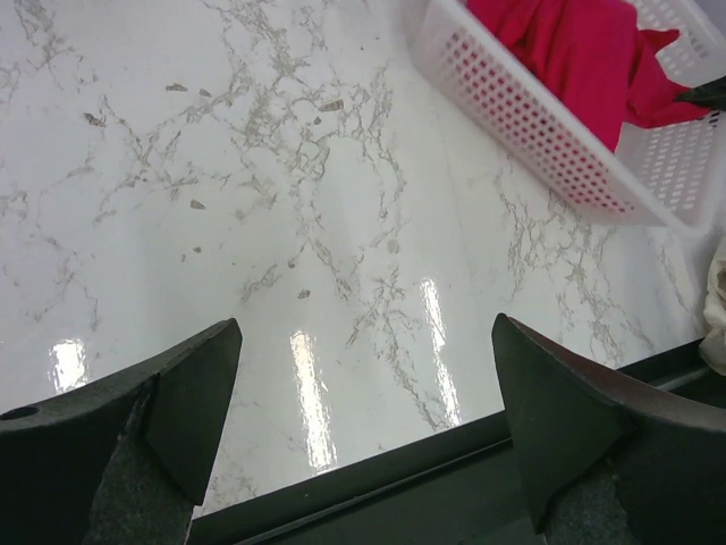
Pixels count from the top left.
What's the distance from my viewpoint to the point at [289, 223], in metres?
About 0.357 metres
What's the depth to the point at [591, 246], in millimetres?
About 511 millimetres
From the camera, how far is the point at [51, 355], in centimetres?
About 27.7 centimetres
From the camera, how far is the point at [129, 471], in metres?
About 0.082 metres
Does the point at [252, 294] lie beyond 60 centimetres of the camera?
No
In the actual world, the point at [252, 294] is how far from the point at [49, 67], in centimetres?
About 20.6 centimetres
